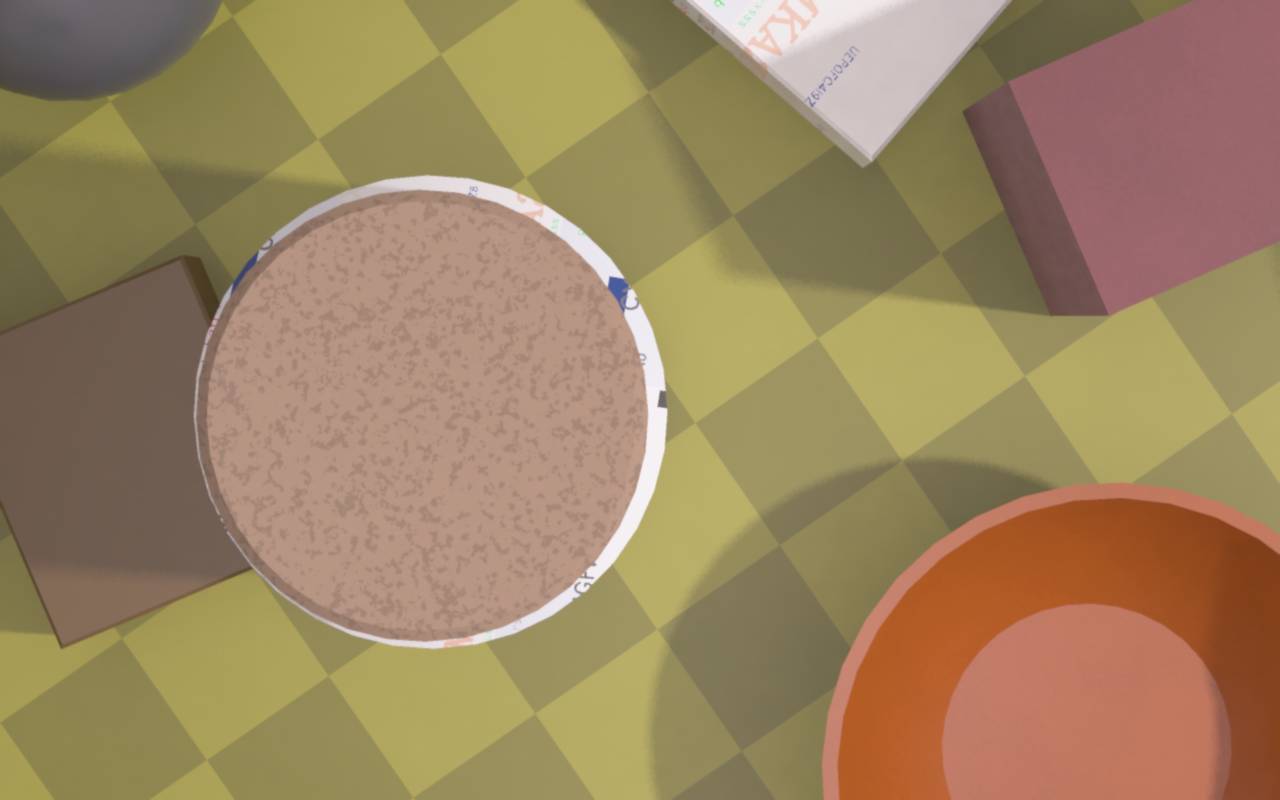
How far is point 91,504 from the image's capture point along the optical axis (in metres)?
0.556

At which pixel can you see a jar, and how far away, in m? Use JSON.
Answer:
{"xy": [430, 412], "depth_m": 0.449}

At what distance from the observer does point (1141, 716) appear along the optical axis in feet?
1.895

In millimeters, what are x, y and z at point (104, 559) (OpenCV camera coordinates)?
(-106, 32, 556)

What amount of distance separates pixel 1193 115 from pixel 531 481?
0.476 feet

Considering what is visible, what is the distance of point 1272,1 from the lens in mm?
506

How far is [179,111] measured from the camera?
57.8 cm

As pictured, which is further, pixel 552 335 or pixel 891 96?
pixel 891 96

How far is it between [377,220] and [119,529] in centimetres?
13.6

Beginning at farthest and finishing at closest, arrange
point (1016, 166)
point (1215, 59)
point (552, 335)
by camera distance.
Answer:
point (1016, 166), point (1215, 59), point (552, 335)

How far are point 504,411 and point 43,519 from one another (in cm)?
14.6

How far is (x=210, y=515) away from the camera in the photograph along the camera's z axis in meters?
0.556

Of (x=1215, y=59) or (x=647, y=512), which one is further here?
(x=647, y=512)

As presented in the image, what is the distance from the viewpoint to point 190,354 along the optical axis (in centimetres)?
55.5

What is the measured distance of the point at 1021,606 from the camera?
1.885ft

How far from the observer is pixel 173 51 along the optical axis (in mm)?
539

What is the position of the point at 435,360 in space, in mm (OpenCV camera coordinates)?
(-33, -6, 449)
